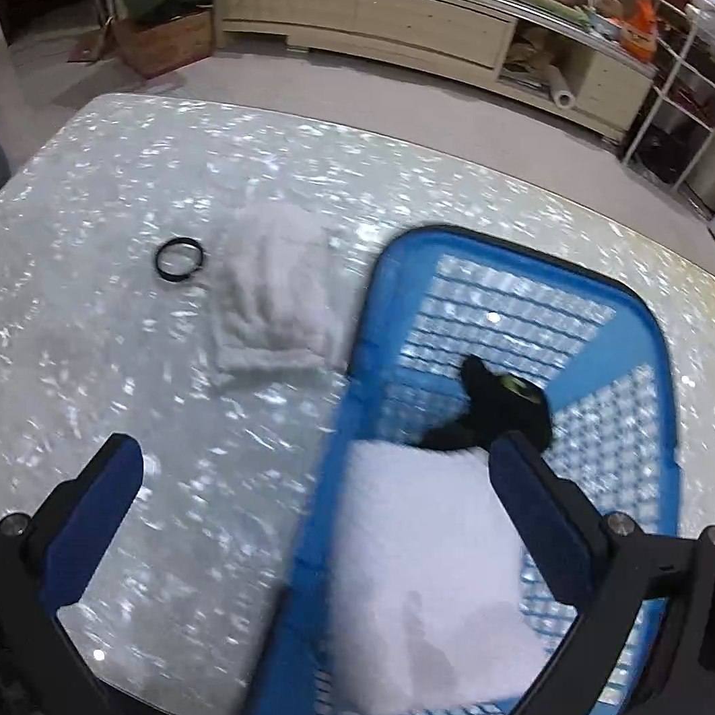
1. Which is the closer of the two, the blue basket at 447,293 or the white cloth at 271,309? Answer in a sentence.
For the blue basket at 447,293 versus the white cloth at 271,309, closer to the camera is the blue basket.
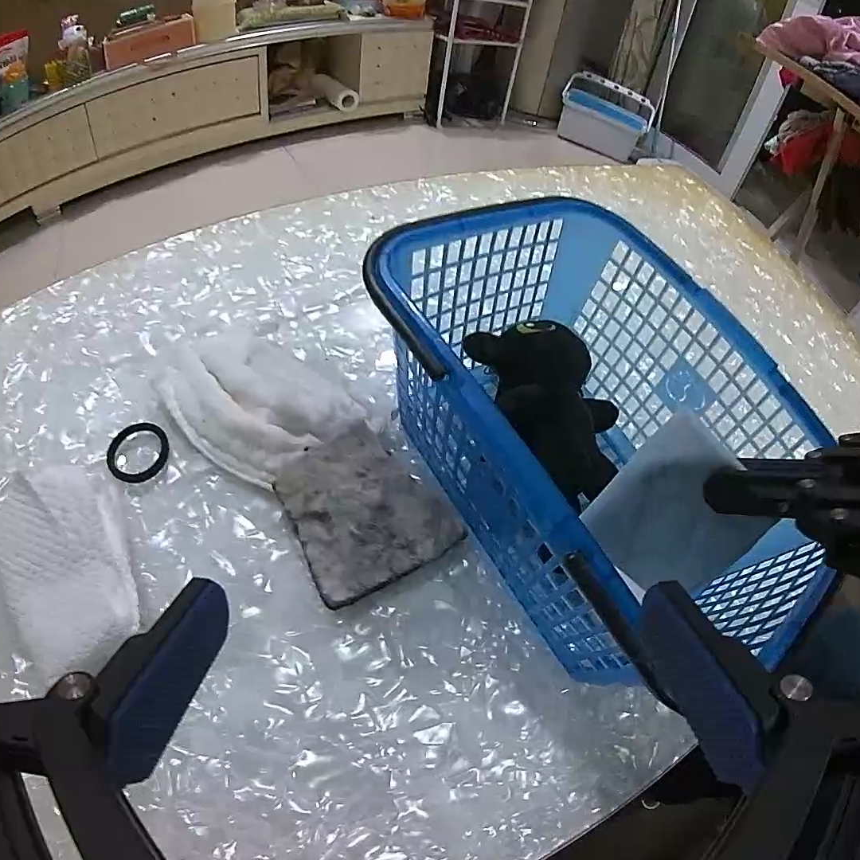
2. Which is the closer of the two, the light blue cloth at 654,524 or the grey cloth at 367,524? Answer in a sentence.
For the light blue cloth at 654,524 versus the grey cloth at 367,524, closer to the camera is the light blue cloth.
